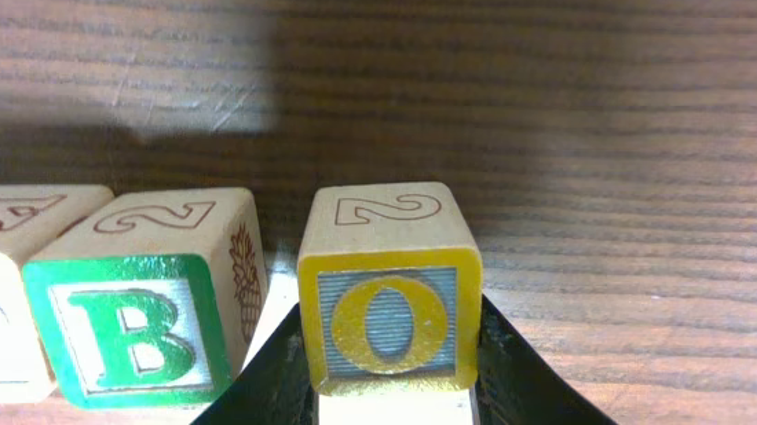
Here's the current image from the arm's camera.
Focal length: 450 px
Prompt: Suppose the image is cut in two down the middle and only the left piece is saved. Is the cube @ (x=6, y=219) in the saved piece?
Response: yes

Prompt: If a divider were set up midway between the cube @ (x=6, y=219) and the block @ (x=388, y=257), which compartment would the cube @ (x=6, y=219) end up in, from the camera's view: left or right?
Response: left

